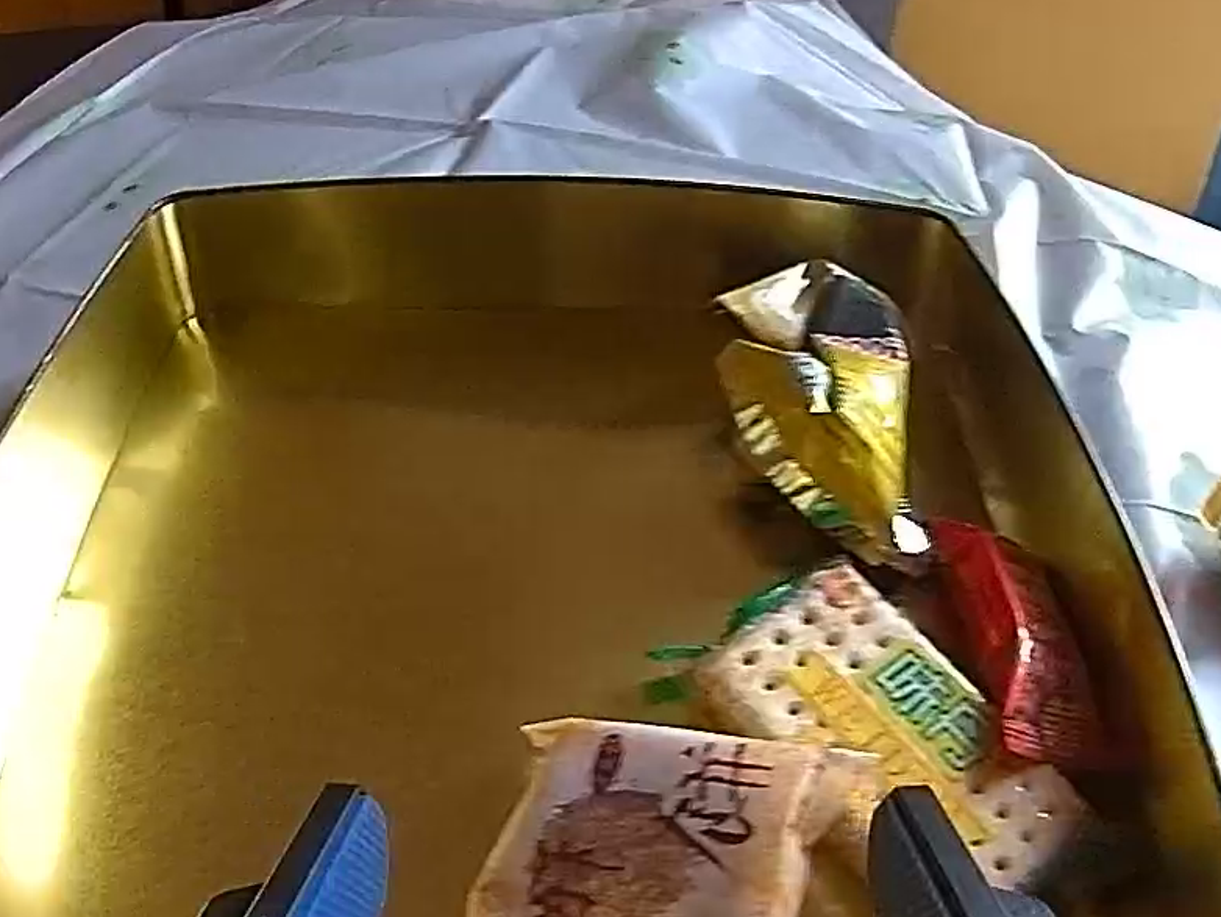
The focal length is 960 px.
Was the camera aimed too far left to have the gold snack packet near <817, 386> centred?
A) yes B) no
-> A
Which image direction, left or right, takes a centred tool toward the gold snack packet near <817, 386>?
A) right B) left
-> A
Treating the image as a 2D array with row 0 at the bottom, is the cracker packet near <634, 900> in a lower-numbered row than the gold snack packet near <817, 386>?
A) no B) yes
-> B
